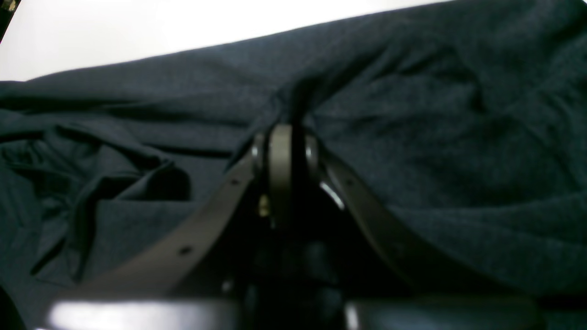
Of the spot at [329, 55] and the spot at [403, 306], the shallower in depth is the spot at [403, 306].
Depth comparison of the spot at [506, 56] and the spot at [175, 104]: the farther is the spot at [175, 104].
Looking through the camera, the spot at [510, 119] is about 114 millimeters away.
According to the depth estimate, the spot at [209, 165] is 153 millimeters from the camera.
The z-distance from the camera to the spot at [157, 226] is 143 millimeters.
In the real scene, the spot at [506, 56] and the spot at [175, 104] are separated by 181 millimeters, point to point.
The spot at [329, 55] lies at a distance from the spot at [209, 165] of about 94 millimeters.
